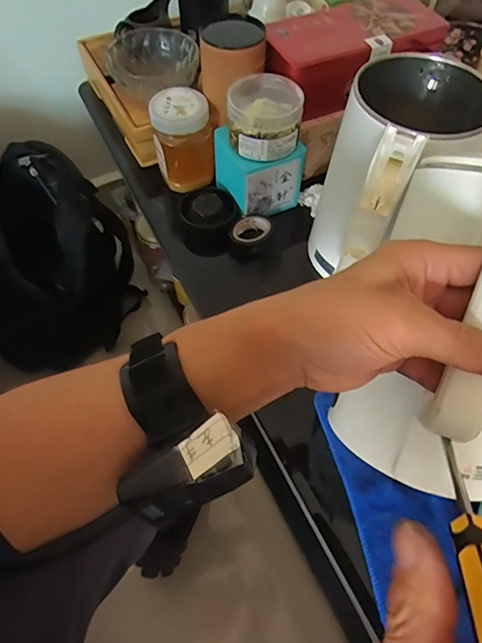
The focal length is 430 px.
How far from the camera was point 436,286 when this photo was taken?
24.1 cm

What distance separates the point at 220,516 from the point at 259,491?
140mm

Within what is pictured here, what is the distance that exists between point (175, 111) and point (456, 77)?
11.69 inches

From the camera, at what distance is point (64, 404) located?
0.783ft

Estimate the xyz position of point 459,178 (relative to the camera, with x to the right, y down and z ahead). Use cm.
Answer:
(14.0, -9.1, 27.8)

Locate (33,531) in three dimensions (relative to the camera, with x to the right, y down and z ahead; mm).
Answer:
(-119, 121, 250)

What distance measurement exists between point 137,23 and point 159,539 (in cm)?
74.9

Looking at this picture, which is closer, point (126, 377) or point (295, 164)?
point (126, 377)

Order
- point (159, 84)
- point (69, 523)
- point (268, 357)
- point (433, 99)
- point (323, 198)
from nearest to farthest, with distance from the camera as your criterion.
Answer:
1. point (268, 357)
2. point (69, 523)
3. point (433, 99)
4. point (323, 198)
5. point (159, 84)

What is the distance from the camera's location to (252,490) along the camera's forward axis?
4.121 ft

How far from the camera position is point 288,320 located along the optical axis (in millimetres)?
230

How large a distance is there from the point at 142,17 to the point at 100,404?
0.61 meters

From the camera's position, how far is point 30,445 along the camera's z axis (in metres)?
0.23

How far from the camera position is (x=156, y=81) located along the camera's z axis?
20.97 inches

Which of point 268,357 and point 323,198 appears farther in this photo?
point 323,198

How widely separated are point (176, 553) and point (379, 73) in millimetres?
692

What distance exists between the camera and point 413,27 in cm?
51.2

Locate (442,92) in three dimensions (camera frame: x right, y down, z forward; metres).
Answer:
(0.184, -0.210, 0.399)

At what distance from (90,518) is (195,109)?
44.5cm

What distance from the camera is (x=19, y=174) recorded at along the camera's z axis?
2.416ft

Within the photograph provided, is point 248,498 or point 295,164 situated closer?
point 295,164

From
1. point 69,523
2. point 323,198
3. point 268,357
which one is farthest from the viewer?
point 323,198

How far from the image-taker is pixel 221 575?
1247mm
